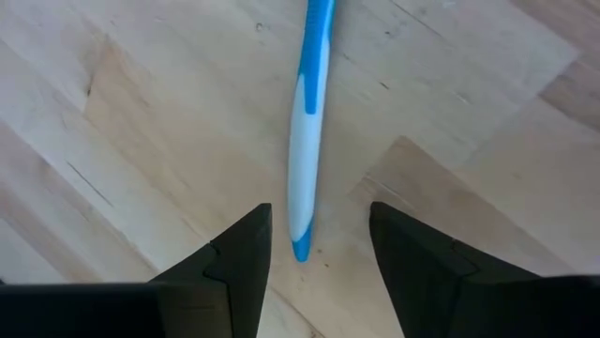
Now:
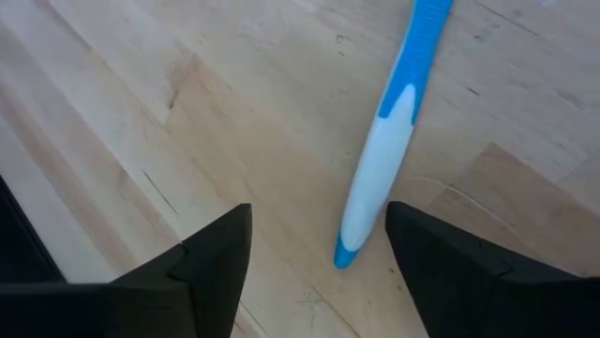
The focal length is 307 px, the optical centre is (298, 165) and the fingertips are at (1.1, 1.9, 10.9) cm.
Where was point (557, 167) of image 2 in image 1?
[453, 157]
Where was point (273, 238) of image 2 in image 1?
[211, 227]
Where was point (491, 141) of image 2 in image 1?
[401, 134]
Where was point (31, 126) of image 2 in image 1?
out of view
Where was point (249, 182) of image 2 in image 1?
[181, 173]
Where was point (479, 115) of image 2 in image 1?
[390, 110]
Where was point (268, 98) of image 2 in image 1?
[191, 86]
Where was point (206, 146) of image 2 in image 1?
[132, 136]
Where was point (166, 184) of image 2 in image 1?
[95, 175]
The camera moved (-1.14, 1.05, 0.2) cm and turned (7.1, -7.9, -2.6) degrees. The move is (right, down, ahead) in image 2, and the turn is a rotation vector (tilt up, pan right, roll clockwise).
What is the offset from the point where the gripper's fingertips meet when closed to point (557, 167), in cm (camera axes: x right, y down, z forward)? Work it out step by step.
Match in image 1: (453, 157)
Lens distortion: small
Corrected for the turn = (453, 157) rotated by (-7.1, 7.9, 2.6) degrees = (511, 205)
Disparity in x = 511 - 557 = -46 px
Pixels from centre = 511 - 298 = 213 px
Depth = (focal length × move right - pixels from centre × move ahead) / disparity = (307 × (-1.14) - 213 × 0.2) / (-46) = (-349.98 - 42.6) / (-46) = -392.58 / (-46) = 8.5 cm
Right of the camera = (x - centre x) × depth / focal length = (557 - 298) × 8.5 / 307 = 7.2 cm
Down from the camera = (y - centre y) × depth / focal length = (167 - 165) × 8.5 / 307 = 0.1 cm
From the fingertips = (right, down, depth) - fingertips = (7.2, 0.1, 8.5) - (1.1, 1.9, 10.9) = (6.1, -1.8, -2.4) cm
Between the fingers? no
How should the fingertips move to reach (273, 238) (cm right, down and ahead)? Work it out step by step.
Match in image 1: (211, 227)
Lens distortion: small
Corrected for the turn = (211, 227) rotated by (-7.1, 7.9, 2.6) degrees = (250, 262)
Disparity in y = 262 - 238 = 24 px
Pixels from centre = 262 - 165 = 97 px
Depth = (focal length × move down - pixels from centre × move ahead) / disparity = (307 × 1.05 - 97 × 0.2) / 24 = (322.35 - 19.4) / 24 = 302.95 / 24 = 12.6 cm
Right of the camera = (x - centre x) × depth / focal length = (273 - 298) × 12.6 / 307 = -1.0 cm
Down from the camera = (y - centre y) × depth / focal length = (238 - 165) × 12.6 / 307 = 3.0 cm
From the fingertips = (right, down, depth) - fingertips = (-1.0, 3.0, 12.6) - (1.1, 1.9, 10.9) = (-2.1, 1.1, 1.7) cm
Between the fingers? maybe
